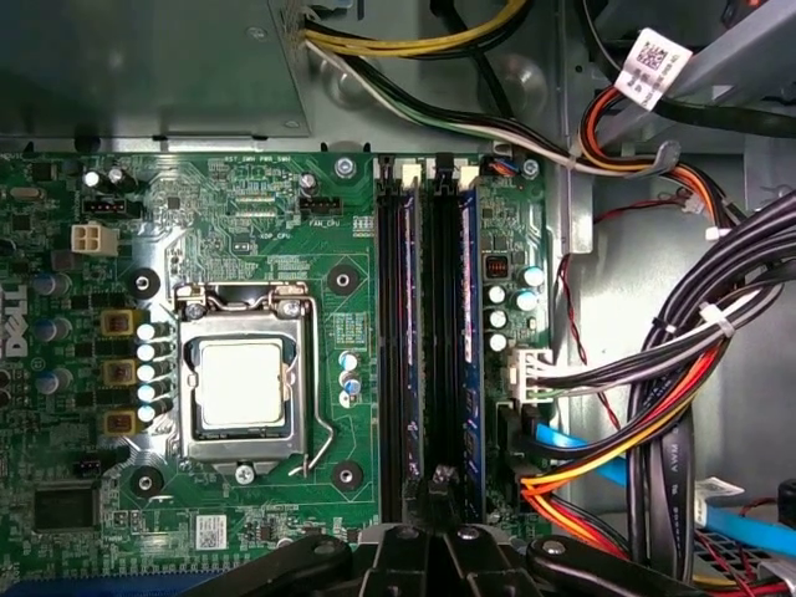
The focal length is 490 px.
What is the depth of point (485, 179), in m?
0.20
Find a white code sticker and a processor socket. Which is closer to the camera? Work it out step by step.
White code sticker: pixel (656, 59), depth ~ 12.3 cm
Processor socket: pixel (241, 387), depth ~ 18.2 cm
Comparison: 12.3 < 18.2
Closer to the camera: white code sticker
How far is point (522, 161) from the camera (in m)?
0.19
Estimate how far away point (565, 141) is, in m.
0.20
